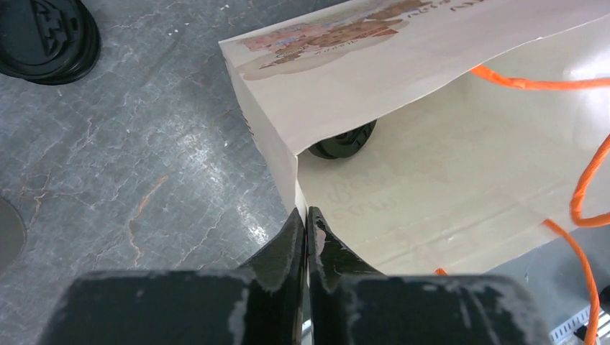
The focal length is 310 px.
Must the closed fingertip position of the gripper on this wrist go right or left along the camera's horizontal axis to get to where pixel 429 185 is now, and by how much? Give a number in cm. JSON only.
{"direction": "right", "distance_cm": 10.5}

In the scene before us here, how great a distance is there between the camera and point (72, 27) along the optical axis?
27.6 cm

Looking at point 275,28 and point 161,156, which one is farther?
point 161,156

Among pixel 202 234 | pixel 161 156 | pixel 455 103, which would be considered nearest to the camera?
pixel 455 103

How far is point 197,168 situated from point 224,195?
0.047 meters

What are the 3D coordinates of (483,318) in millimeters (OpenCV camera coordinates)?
(17, 14, 31)

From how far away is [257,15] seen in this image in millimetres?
347

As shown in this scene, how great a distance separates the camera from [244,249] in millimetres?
415

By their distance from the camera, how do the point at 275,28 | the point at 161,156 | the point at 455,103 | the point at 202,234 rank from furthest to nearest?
the point at 202,234, the point at 161,156, the point at 275,28, the point at 455,103

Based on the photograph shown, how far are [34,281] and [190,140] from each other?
24.7cm

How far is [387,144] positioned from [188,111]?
224mm

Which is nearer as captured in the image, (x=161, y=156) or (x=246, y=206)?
(x=161, y=156)

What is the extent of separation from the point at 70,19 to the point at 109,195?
0.183m

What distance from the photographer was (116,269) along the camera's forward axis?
0.381 meters

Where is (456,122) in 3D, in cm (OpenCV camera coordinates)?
(14.1, -4.9, 29.9)

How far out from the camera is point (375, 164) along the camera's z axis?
11.67 inches

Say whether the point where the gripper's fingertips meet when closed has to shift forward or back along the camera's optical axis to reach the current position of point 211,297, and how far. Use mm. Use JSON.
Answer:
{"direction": "back", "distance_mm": 117}

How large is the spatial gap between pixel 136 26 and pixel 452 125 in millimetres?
338

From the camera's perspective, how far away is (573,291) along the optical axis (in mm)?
593

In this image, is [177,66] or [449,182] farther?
[177,66]

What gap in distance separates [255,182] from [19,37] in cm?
25.9

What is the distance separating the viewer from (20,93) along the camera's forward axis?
314mm

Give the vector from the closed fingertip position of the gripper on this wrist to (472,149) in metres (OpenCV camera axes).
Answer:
(0.149, -0.041, 0.131)

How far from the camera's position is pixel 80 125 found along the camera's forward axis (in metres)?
0.333

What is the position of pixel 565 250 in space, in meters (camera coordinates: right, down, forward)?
(0.462, 0.140, 0.558)

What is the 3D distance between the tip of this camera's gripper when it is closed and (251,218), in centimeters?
27.0

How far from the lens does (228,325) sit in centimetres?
3.1
